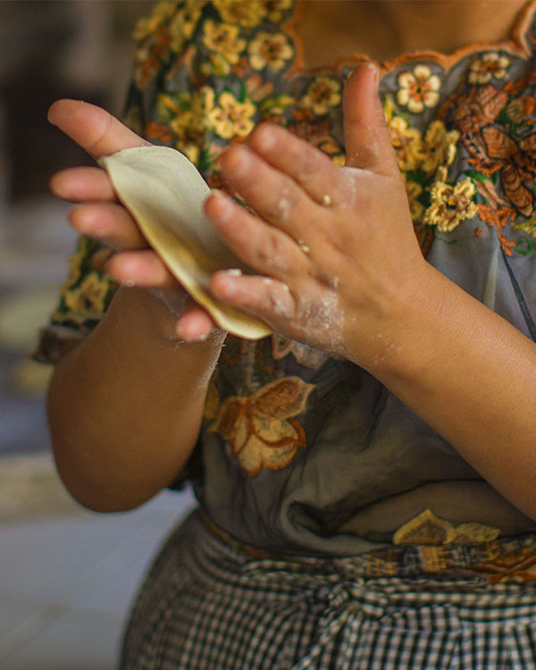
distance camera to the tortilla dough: 636 millimeters
